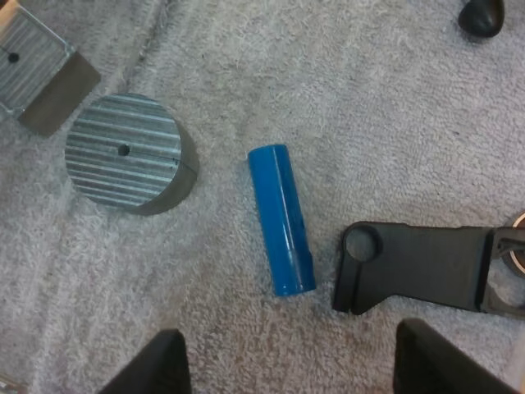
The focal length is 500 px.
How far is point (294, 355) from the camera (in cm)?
21.9
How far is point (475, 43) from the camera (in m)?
0.23
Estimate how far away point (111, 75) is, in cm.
23.9
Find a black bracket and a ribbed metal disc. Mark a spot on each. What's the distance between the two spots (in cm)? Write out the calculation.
Black bracket: pixel (419, 268), depth ≈ 20.6 cm
Ribbed metal disc: pixel (122, 161), depth ≈ 20.5 cm
Difference in the image plane ≈ 12.9 cm
Depth difference = 20.6 - 20.5 = 0.1 cm
Straight-line distance = sqrt(difference in the image plane^2 + depth difference^2) = sqrt(12.9^2 + 0.1^2) = 12.9 cm
